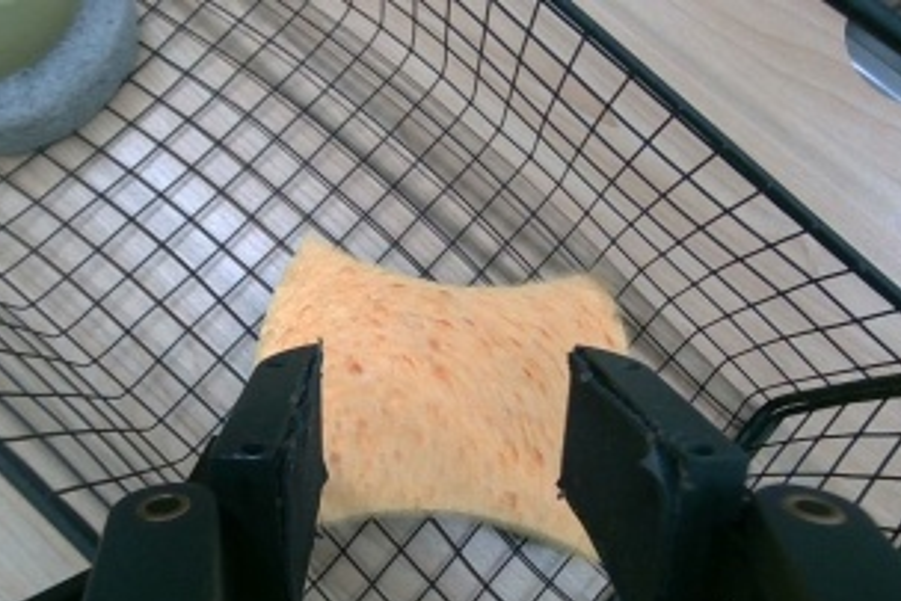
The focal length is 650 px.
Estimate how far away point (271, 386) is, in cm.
8.5
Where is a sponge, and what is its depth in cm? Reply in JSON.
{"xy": [446, 371], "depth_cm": 16.0}
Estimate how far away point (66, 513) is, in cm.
10.7
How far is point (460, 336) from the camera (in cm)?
16.1
